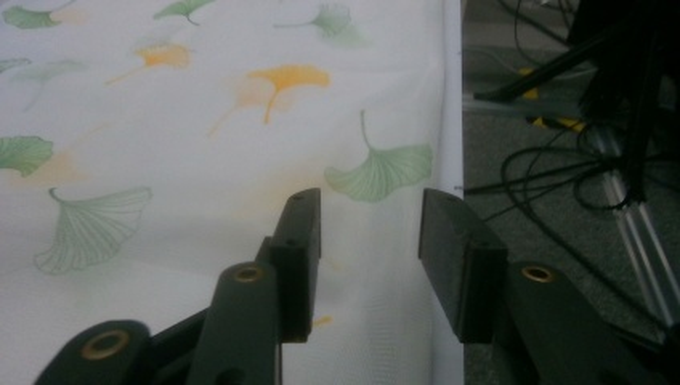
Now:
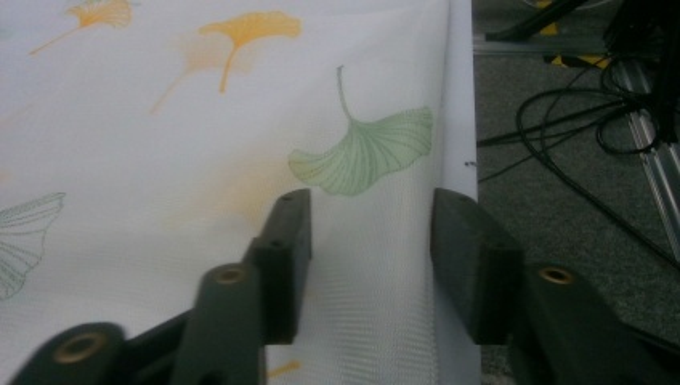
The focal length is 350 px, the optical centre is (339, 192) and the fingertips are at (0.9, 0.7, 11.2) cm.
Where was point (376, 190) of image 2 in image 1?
[391, 195]
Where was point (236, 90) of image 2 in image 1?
[278, 123]
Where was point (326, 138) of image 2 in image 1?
[352, 160]
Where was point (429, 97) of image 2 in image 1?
[429, 136]
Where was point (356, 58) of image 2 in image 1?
[374, 105]
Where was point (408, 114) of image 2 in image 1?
[413, 147]
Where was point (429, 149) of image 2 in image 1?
[429, 174]
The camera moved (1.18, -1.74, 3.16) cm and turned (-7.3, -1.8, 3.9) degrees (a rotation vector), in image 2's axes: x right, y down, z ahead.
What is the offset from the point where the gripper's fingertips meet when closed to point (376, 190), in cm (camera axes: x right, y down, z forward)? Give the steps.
In image 1: (391, 195)
Lens distortion: small
Without the rotation = (391, 195) rotated by (7.3, 1.8, -3.9) degrees = (401, 146)
Shift in y = 146 - 190 = -44 px
Pixels from centre = 146 - 192 = -46 px
Depth = (focal length * move down - pixels from centre * move ahead) / shift = (350 * (-1.74) - (-46) * 3.16) / (-44) = (-609 - (-145.36)) / (-44) = -463.64 / (-44) = 10.5 cm
Right of the camera = (x - centre x) * depth / focal length = (376 - 339) * 10.5 / 350 = 1.1 cm
Down from the camera = (y - centre y) * depth / focal length = (190 - 192) * 10.5 / 350 = -0.1 cm
From the fingertips = (right, down, depth) - fingertips = (1.1, -0.1, 10.5) - (0.9, 0.7, 11.2) = (0.2, -0.8, -0.7) cm
Between the fingers? yes
